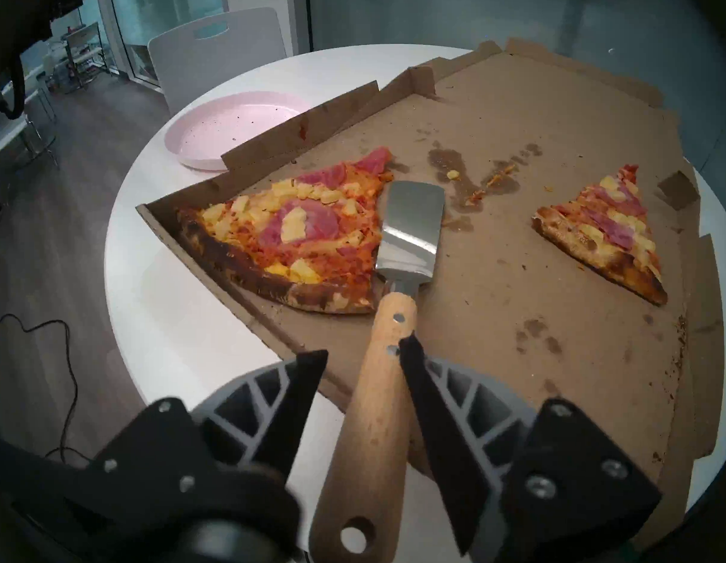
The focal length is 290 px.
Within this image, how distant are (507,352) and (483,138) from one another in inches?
11.17

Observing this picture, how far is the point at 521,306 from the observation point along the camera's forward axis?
0.20 meters

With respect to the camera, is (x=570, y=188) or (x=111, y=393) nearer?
(x=570, y=188)

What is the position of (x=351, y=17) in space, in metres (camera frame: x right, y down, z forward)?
(-0.040, -0.919, 0.881)

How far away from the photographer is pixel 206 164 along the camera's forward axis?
0.30m

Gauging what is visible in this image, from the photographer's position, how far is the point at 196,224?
218 millimetres

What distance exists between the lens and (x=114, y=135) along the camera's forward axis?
193.3 centimetres

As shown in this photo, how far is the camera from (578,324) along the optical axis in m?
0.20

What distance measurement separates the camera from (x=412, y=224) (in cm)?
22.1

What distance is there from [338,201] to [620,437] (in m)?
0.27

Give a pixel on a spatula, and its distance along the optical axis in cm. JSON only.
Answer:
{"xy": [411, 230], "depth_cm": 21.7}

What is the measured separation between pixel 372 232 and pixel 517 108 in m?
0.37

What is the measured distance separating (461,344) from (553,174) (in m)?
0.25

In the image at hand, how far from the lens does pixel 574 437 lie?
5.9cm

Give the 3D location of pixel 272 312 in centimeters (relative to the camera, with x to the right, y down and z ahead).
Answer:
(-6.3, 2.1, 19.9)

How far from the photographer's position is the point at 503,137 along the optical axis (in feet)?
1.16

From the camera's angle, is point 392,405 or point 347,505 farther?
point 392,405
